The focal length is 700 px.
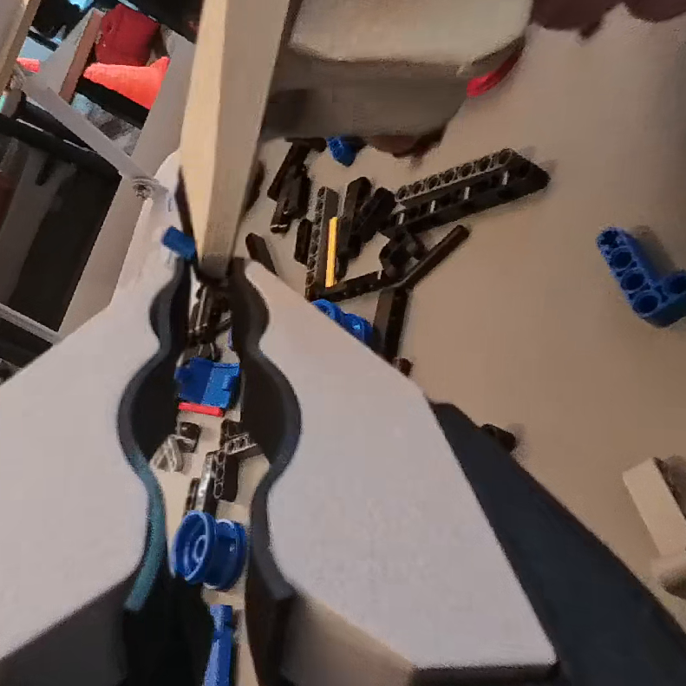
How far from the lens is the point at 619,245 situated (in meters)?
0.204

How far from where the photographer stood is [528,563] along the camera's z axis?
0.078 m

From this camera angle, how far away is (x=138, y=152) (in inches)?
26.08

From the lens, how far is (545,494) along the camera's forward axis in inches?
3.42

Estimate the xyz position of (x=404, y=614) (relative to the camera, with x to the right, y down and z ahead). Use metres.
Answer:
(0.005, 0.026, 0.070)

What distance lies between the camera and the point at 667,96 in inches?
8.63

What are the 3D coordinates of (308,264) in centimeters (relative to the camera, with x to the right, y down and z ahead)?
(-2.0, -3.6, 32.2)

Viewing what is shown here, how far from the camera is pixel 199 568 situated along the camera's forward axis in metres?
0.277

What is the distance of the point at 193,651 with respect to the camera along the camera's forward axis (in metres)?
0.273

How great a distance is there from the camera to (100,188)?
1.430 meters

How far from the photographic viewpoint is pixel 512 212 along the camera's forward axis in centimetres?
24.8

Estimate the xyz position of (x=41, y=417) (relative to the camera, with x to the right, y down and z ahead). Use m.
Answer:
(-0.040, 0.010, 0.086)
